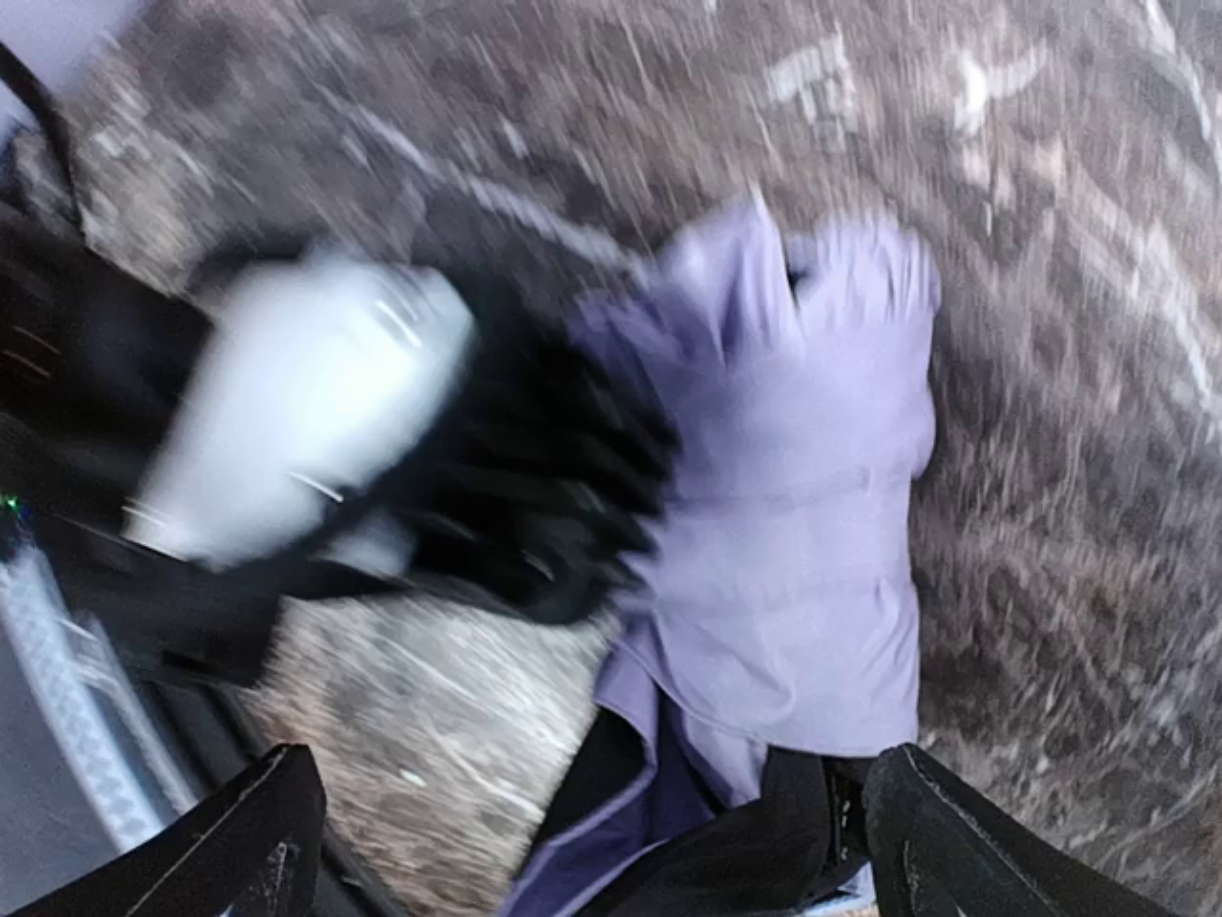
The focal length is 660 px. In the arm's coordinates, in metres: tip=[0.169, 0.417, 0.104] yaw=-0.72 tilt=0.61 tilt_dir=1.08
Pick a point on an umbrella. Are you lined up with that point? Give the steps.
Umbrella: at (804, 514)
Where the gripper would land if lowered vertically: (618, 744)
Offset right in the image ~ 0.037 m
Offset up in the image ~ 0.046 m
Image right, in the arm's axes = (cos(yaw), sin(yaw)) = (cos(-0.72), sin(-0.72)) = (0.752, -0.659)
Image up, in the arm's axes = (-sin(yaw), cos(yaw)) = (0.659, 0.752)
Move = offset right * image right + offset up * image up = 0.037 * (0.752, -0.659) + 0.046 * (0.659, 0.752) = (0.058, 0.010) m
Goal = tip + move = (0.169, 0.417) + (0.058, 0.010) = (0.227, 0.427) m
Length of the move = sqrt(0.058**2 + 0.010**2) = 0.059 m
Lined up (within 0.02 m)? 0.059 >= 0.02, so no
